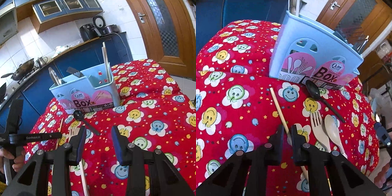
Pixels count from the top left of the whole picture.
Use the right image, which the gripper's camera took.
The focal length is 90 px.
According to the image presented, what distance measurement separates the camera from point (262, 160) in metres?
0.056

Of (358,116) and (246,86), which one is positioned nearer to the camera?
(246,86)

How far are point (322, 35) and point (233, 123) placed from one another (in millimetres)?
158

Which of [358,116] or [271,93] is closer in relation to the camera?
[271,93]

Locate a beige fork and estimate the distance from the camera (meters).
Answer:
(318, 128), 0.142 meters

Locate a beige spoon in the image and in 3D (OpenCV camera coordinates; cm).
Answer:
[332, 129], at (6.7, 5.4, 14.5)

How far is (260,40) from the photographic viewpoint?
7.86 inches

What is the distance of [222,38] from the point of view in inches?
6.03

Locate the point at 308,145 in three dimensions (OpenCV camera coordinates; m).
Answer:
(0.014, 0.044, 0.079)

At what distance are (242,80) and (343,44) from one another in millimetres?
162

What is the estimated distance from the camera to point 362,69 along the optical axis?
1002 mm

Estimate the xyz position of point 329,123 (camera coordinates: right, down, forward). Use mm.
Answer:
(60, 42, 146)

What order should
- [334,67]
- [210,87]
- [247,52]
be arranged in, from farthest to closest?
[247,52]
[334,67]
[210,87]

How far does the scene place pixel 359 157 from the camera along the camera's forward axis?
0.146 m

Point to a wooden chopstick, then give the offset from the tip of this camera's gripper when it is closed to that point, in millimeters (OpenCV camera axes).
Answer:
(278,107), offset (-14, -29, 3)

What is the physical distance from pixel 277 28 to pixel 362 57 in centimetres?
29.4

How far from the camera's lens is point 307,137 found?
0.130 metres

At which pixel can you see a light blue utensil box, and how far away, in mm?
(314, 60), 128 mm

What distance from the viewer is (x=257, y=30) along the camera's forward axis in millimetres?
223

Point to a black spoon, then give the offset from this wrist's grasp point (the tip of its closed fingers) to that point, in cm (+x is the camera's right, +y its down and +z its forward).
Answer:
(312, 92), offset (4.1, -5.2, 3.0)

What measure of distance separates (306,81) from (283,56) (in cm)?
5.9

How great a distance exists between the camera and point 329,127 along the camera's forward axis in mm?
143
